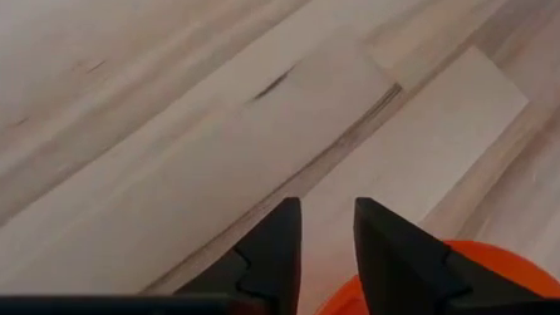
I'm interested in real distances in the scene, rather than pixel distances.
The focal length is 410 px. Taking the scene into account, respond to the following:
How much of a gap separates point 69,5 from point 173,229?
0.110 m

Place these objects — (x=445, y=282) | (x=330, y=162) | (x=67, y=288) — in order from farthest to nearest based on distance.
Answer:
(x=330, y=162)
(x=67, y=288)
(x=445, y=282)

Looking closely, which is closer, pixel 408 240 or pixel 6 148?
pixel 408 240

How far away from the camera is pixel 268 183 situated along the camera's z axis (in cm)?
17.7

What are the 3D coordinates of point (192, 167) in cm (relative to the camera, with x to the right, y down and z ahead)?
(-3.7, 0.4, 17.4)

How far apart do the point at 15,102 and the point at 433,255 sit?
17.2cm

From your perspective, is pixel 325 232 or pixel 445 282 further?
pixel 325 232

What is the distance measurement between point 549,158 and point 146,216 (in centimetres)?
19.6

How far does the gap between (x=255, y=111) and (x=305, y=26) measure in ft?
0.169

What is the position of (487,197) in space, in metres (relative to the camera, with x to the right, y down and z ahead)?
(0.100, 0.019, 0.191)

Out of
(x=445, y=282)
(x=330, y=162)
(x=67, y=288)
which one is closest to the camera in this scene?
(x=445, y=282)

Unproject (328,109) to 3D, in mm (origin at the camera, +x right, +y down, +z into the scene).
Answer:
(23, -22, 190)

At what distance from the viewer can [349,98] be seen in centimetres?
19.3

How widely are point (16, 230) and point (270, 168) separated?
101mm

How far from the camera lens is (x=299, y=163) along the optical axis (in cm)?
18.2

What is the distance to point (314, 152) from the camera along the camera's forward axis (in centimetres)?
18.4

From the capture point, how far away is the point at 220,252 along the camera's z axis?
16.8 cm

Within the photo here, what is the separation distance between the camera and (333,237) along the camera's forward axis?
176mm

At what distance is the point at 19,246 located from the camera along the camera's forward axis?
0.514 feet

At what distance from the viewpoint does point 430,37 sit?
208 mm

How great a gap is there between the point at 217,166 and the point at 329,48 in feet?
0.262

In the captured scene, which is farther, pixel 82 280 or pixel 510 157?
pixel 510 157

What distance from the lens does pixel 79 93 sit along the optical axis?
0.174 meters
